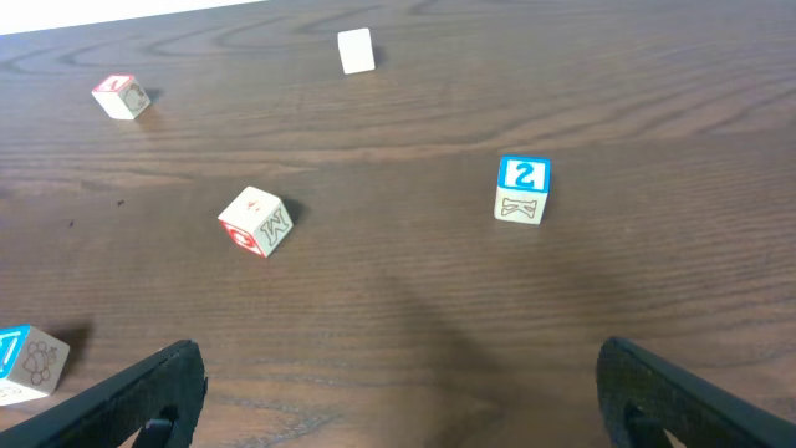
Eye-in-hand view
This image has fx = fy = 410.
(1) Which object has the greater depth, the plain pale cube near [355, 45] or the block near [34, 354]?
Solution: The plain pale cube
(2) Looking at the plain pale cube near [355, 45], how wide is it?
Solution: 0.031 meters
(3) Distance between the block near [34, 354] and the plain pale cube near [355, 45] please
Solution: 0.334 meters
